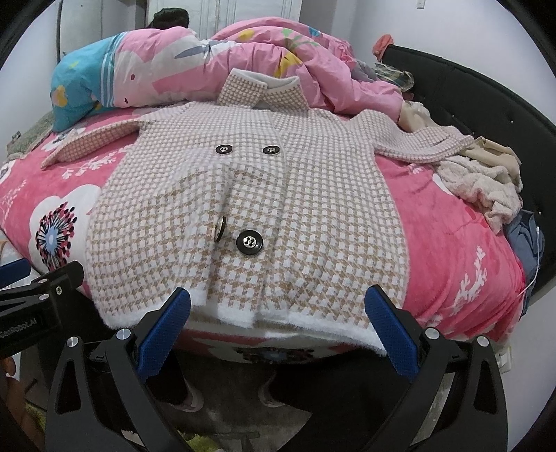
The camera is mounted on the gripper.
Q1. The spot at (x=175, y=265): more than 100 millimeters from the lens or not? Yes or no?
A1. yes

Q2. How far from the camera would you say the spot at (x=108, y=313) is, in millimetres?
A2. roughly 192 millimeters

Q3. Using depth, how far is the spot at (x=281, y=101) from the coat at pixel (x=249, y=222), in millimetres?
A3. roughly 417 millimeters

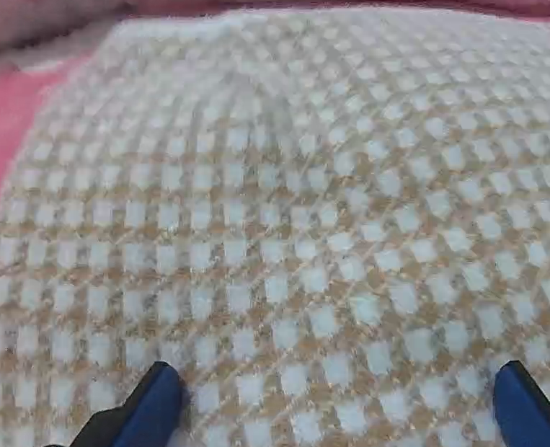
Q4. The spot at (x=71, y=302): more than 300 millimeters from the lens or not? Yes or no?
A4. no

Q5. How far from the camera would you say the spot at (x=166, y=226) is, in millimetres?
A5. roughly 128 millimeters

Q6. Using depth, how far is the spot at (x=166, y=226) from the spot at (x=71, y=302), in millimetres?
A6. roughly 36 millimeters

